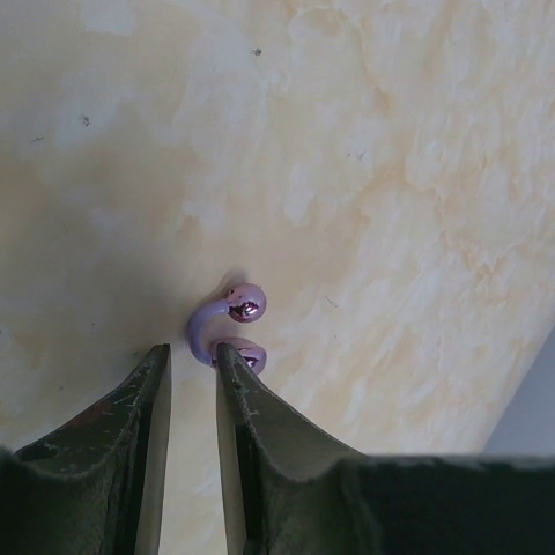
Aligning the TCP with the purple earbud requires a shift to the right.
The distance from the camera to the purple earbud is 15.8 centimetres.
